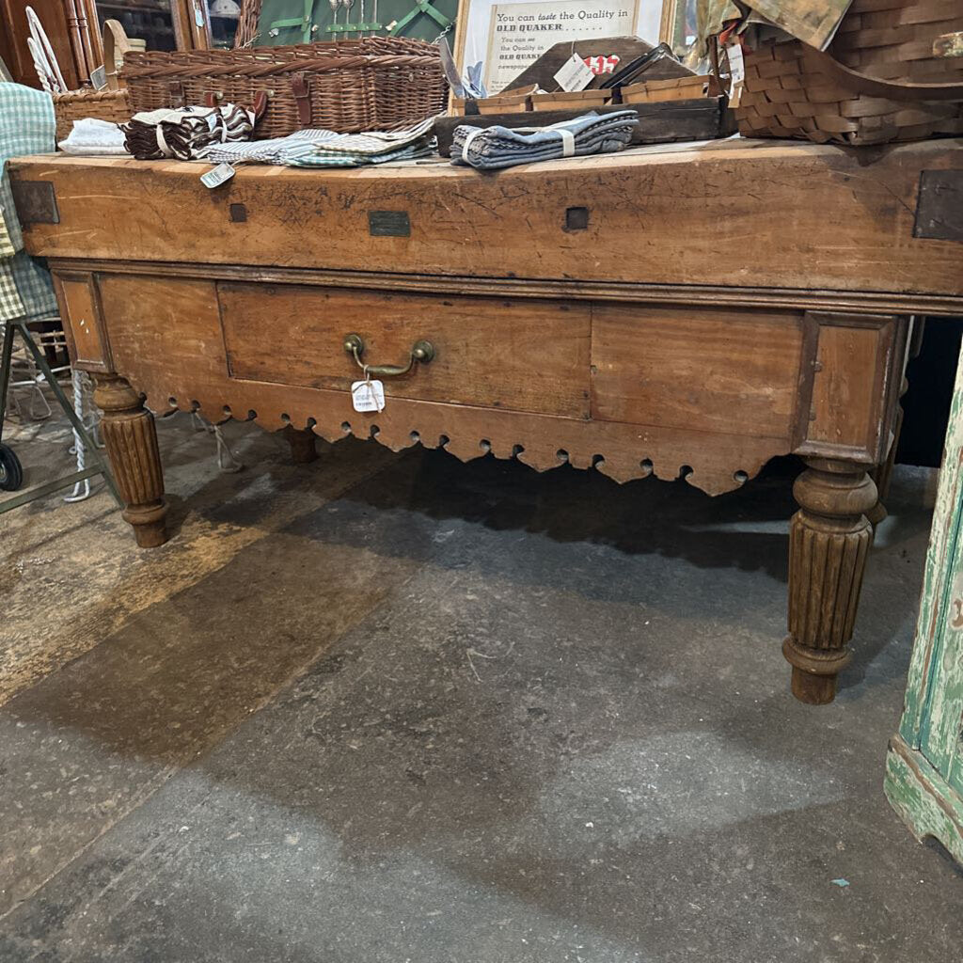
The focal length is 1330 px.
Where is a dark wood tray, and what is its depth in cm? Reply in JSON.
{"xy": [645, 129], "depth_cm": 234.5}
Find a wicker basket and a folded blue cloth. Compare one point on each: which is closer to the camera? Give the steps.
Wicker basket: pixel (298, 83), depth: about 266.3 cm
Folded blue cloth: pixel (543, 139), depth: about 224.7 cm
Depths: 224.7 < 266.3
Closer: folded blue cloth
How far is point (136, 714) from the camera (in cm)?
243.4
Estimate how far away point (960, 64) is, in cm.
187.2
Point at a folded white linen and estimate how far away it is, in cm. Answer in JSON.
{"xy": [93, 138], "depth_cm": 281.8}
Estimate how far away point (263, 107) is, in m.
2.70
